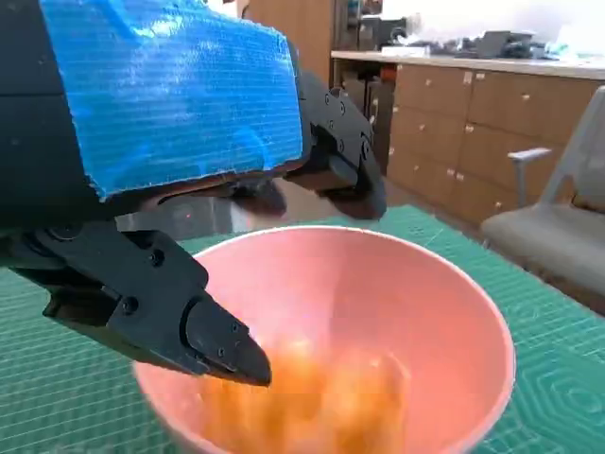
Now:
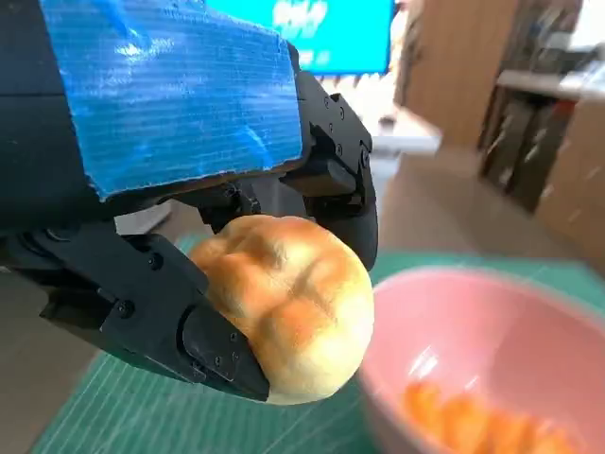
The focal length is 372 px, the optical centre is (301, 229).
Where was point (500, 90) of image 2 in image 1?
[336, 64]
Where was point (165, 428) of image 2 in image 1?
out of view
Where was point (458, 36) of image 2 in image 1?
[287, 16]
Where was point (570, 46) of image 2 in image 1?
[382, 20]
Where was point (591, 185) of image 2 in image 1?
[423, 138]
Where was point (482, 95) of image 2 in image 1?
[321, 71]
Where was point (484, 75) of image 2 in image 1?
[319, 52]
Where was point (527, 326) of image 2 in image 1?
[359, 265]
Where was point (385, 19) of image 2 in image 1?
out of view
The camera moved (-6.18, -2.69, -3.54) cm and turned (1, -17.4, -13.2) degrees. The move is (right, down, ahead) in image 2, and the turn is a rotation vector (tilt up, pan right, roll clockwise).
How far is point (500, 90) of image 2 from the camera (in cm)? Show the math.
In image 1: (336, 64)
Lens distortion: small
Without the rotation = (336, 64) rotated by (-1, 17.4, 13.2) degrees = (496, 83)
Shift in y = 83 - 90 = -7 px, too small to triangulate
Estimated depth ~ 276.2 cm
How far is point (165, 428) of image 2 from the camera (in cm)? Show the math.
In image 1: out of view, so can't triangulate
Estimated depth ~ 26.5 cm
